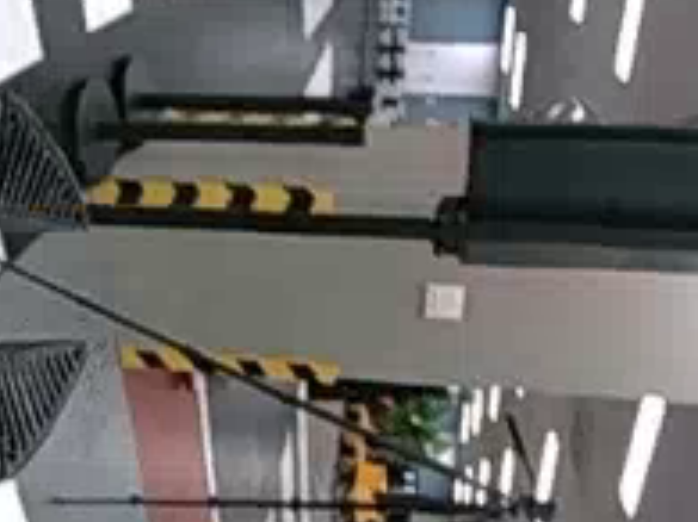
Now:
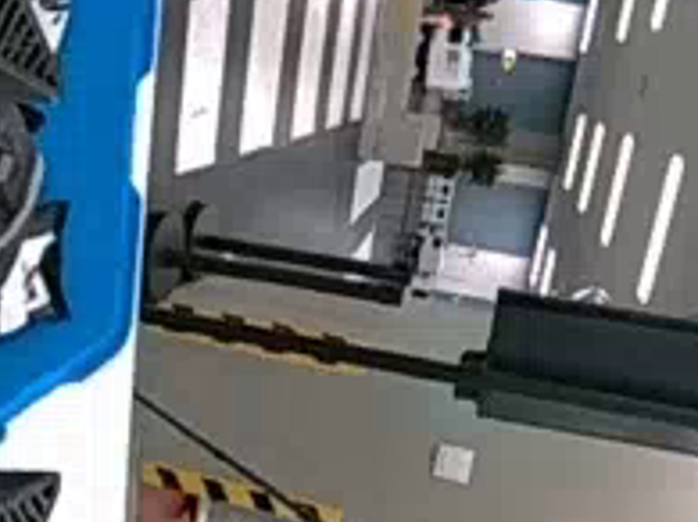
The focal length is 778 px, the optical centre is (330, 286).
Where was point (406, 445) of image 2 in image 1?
[391, 295]
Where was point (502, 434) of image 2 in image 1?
[492, 273]
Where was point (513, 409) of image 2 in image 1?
[501, 255]
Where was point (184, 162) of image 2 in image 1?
[95, 16]
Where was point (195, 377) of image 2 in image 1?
[156, 254]
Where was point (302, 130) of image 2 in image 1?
out of view
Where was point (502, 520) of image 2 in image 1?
[499, 348]
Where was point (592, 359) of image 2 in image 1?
[582, 190]
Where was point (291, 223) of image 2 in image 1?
[237, 56]
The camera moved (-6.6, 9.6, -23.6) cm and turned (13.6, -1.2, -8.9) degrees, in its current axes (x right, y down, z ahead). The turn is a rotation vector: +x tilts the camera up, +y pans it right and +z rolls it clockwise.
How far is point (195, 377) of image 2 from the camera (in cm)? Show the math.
Match in image 1: (156, 254)
Lens distortion: small
With the camera's turn undone = (156, 254) rotated by (-13.6, 1.2, 8.9) degrees = (163, 414)
Disparity in y = 414 - 377 = 37 px
Pixels from centre = 414 - 286 = 128 px
Depth = (focal length * move down - pixels from centre * move ahead) / disparity = (778 * 9.6 - 128 * (-23.6)) / 37 = (7468.8 - (-3020.8)) / 37 = 10489.6 / 37 = 283.5 cm
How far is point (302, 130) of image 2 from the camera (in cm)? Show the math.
Match in image 1: out of view, so can't triangulate
Estimated depth ≈ 457.3 cm
